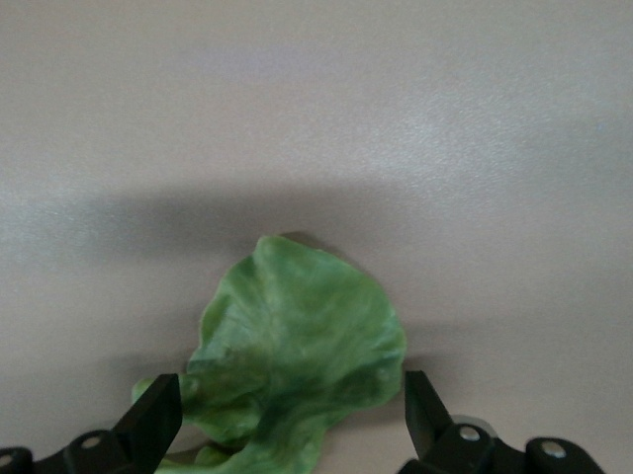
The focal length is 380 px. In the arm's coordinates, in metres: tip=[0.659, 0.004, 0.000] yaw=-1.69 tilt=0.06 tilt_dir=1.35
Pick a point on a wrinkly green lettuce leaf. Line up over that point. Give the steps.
Wrinkly green lettuce leaf: at (300, 351)
Going straight down, the gripper lands at: (293, 377)
Offset right in the picture ~ 0.005 m
Offset up in the picture ~ 0.017 m
Picture right, in the arm's axes = (cos(yaw), sin(yaw)) = (cos(-1.69), sin(-1.69)) = (-0.119, -0.993)
Picture up, in the arm's axes = (-sin(yaw), cos(yaw)) = (0.993, -0.119)
Move = offset right * picture right + offset up * picture up = 0.005 * (-0.119, -0.993) + 0.017 * (0.993, -0.119) = (0.016, -0.007) m
Goal = tip + move = (0.659, 0.004) + (0.016, -0.007) = (0.675, -0.003) m
Length of the move = sqrt(0.016**2 + (-0.007)**2) = 0.017 m
Lined up before moving (within 0.02 m)? 0.017 < 0.02, so yes
